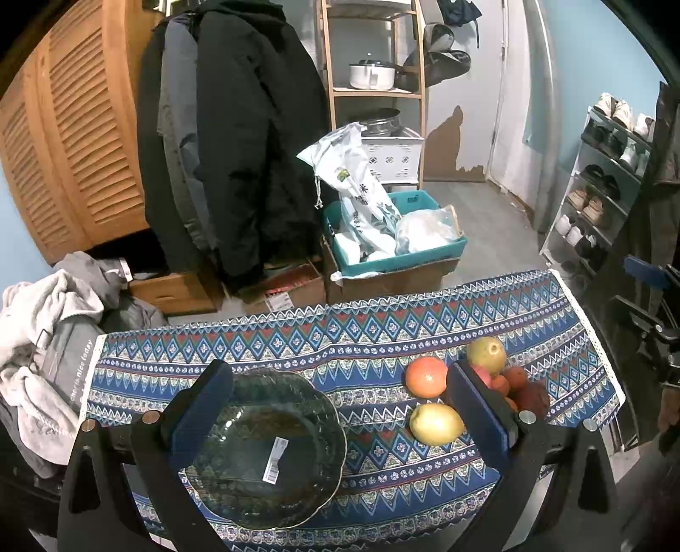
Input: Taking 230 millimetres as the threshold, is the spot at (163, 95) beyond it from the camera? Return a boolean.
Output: True
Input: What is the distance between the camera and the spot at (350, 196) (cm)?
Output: 58.5 centimetres
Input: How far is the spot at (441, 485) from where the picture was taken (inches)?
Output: 10.3 inches
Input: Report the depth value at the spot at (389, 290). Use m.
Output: 0.686 metres
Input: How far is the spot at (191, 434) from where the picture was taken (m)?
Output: 0.068 metres
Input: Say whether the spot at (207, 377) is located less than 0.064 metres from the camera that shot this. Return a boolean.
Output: False
